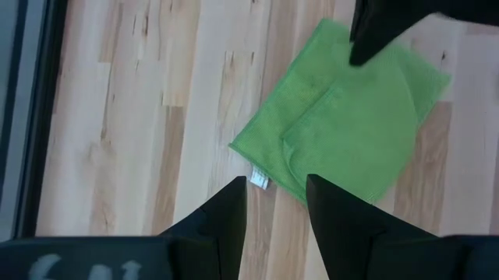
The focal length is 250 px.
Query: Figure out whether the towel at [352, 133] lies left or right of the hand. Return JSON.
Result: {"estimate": "right"}
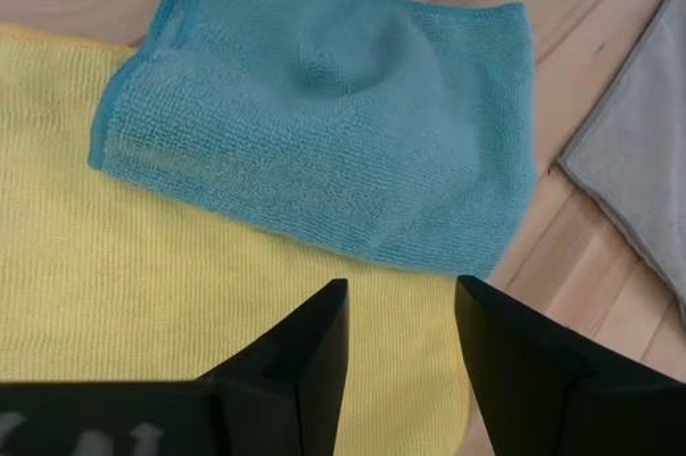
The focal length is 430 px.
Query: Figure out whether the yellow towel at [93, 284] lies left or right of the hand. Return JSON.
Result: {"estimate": "left"}
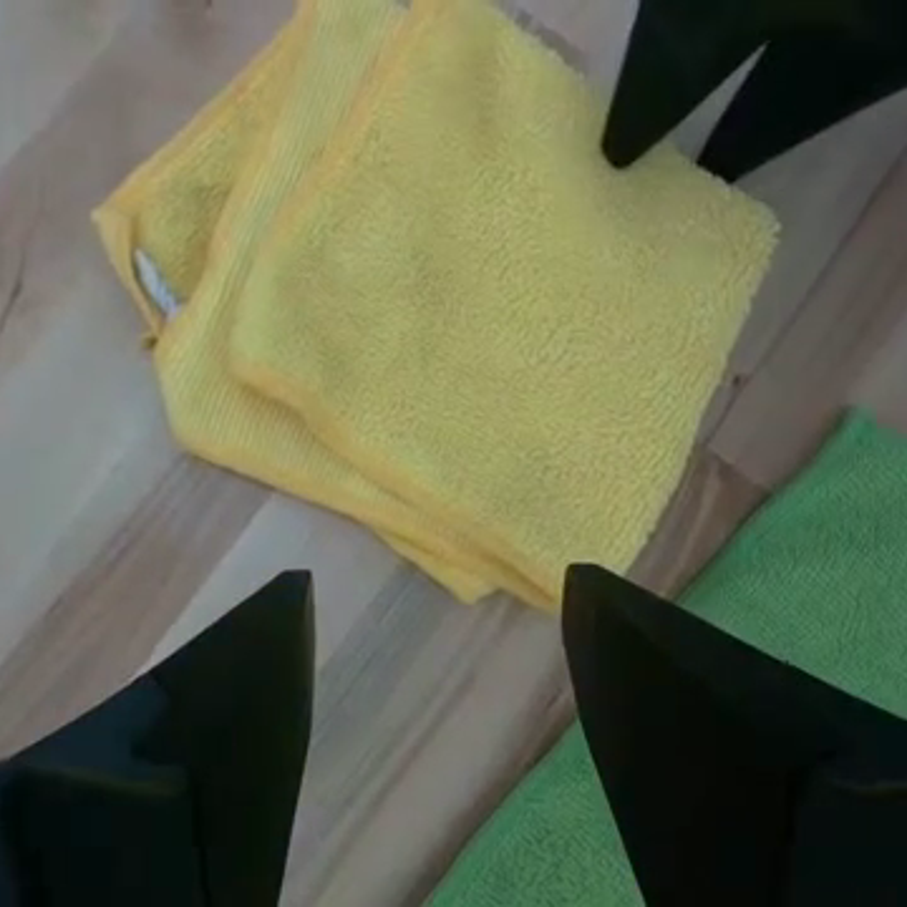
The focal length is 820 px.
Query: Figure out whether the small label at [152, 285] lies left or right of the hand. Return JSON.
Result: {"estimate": "left"}
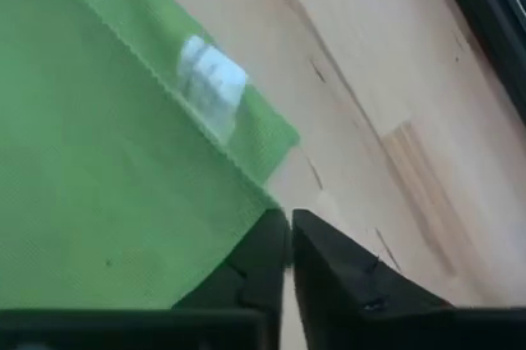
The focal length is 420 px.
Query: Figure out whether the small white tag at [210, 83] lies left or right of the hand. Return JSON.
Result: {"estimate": "left"}
